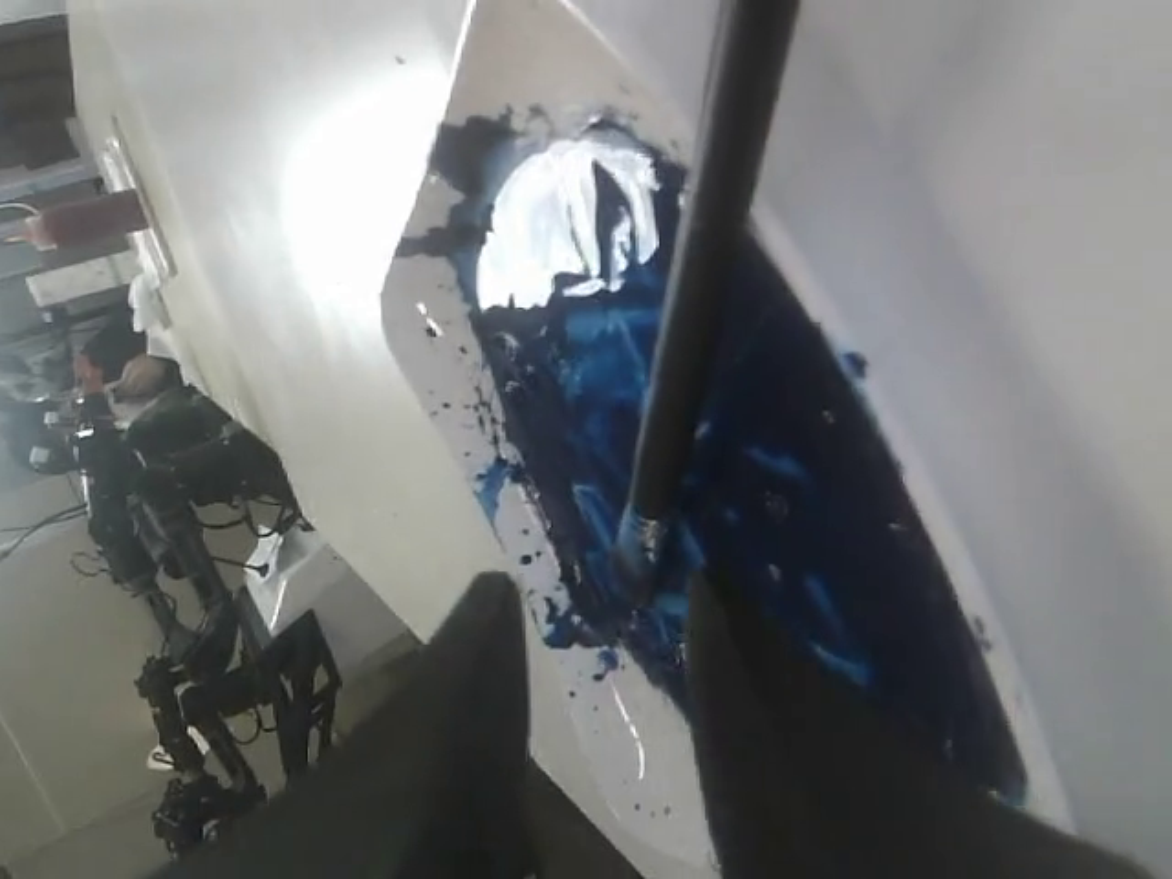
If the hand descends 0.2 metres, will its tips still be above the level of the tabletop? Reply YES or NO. NO
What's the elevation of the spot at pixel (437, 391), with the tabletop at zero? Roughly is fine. Its height is 0.02 metres.
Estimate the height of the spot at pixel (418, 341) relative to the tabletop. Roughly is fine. It's 0.02 metres up.
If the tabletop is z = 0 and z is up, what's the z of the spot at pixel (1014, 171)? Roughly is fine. It's 0.00 metres up.
